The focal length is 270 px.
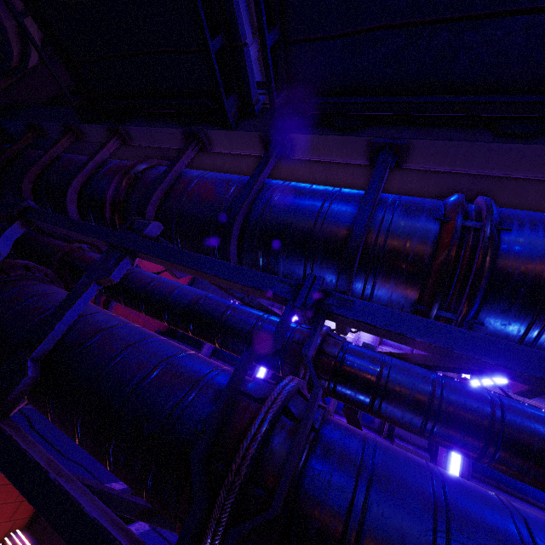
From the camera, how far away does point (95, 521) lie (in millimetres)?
1846

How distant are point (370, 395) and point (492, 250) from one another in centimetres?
181

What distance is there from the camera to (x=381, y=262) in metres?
2.88

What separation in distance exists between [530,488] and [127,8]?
1309cm

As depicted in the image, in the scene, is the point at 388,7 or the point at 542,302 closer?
the point at 542,302

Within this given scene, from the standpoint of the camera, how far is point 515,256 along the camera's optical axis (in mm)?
2455

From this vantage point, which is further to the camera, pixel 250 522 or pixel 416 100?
pixel 416 100

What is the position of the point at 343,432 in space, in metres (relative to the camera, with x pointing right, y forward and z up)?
(0.61, 2.32, -1.36)

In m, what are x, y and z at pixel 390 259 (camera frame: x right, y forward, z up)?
(1.23, 2.84, 0.14)

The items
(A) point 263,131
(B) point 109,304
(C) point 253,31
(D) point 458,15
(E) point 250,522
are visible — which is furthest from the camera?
(C) point 253,31

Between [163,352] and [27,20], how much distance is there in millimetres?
7684

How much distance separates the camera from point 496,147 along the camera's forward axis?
2830mm

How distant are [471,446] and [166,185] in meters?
4.81

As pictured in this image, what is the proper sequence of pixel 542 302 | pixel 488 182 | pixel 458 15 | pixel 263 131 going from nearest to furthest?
pixel 542 302 → pixel 458 15 → pixel 488 182 → pixel 263 131

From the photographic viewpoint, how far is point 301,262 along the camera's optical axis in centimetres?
327

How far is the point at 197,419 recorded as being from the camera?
2332 mm

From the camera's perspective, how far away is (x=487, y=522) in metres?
1.77

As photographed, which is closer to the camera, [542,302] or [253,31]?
[542,302]

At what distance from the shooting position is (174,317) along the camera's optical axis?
3.96 metres

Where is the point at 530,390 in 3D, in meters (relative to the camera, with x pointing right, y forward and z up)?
(2.57, 2.71, -1.17)

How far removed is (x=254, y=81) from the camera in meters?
3.97

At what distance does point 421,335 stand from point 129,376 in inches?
105

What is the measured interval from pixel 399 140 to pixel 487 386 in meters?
7.65
